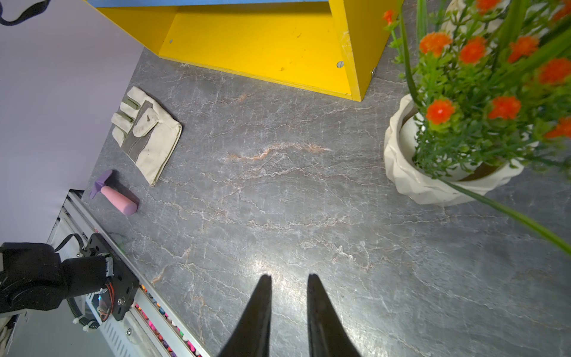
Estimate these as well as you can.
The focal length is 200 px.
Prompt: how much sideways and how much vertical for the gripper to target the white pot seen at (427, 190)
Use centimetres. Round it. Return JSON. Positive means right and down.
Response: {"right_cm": 11, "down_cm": -1}

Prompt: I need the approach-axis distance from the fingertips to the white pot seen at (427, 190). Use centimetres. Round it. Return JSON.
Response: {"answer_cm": 7}

